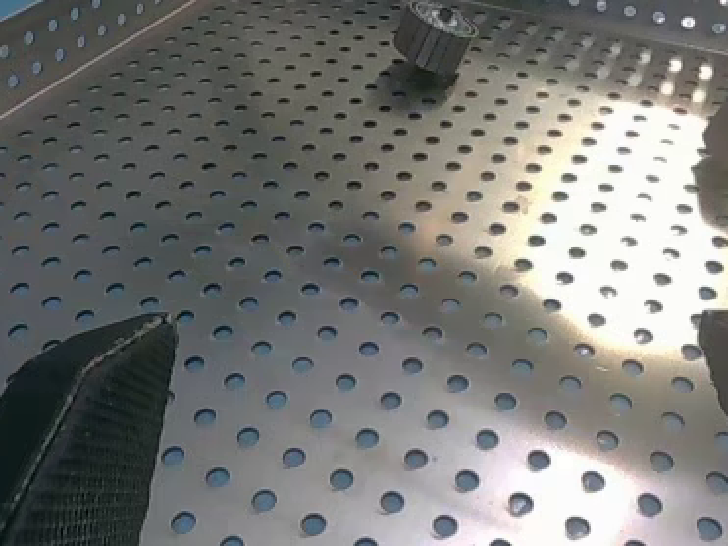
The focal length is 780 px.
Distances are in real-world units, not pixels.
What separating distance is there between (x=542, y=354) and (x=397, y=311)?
2.07 inches

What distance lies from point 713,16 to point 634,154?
0.120 metres

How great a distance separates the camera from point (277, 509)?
0.710ft

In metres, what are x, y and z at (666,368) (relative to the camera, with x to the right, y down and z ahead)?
(0.099, 0.031, 0.252)

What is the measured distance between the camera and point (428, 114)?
371 mm

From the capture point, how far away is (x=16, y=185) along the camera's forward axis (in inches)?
12.99

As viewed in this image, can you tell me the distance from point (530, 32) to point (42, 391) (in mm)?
403

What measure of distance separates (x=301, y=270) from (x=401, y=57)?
170mm

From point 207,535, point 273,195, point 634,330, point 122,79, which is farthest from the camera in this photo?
point 122,79

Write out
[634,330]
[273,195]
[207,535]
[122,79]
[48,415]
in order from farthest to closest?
[122,79], [273,195], [634,330], [207,535], [48,415]

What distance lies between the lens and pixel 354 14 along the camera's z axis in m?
0.449

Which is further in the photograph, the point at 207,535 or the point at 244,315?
the point at 244,315

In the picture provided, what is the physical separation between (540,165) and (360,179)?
80 millimetres

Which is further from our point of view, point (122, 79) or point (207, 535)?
point (122, 79)

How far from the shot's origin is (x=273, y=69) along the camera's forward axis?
1.335ft

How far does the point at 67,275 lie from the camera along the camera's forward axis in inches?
11.40

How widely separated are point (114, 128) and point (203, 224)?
0.293 feet

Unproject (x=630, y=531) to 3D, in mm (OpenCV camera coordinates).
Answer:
(73, 70, 209)

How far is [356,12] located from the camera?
1.485 ft

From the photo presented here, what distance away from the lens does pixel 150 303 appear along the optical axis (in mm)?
282

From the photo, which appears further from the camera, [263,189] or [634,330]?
[263,189]

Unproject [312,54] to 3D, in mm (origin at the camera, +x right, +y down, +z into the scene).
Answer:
(-28, -119, 419)

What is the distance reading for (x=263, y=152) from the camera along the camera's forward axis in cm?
35.2
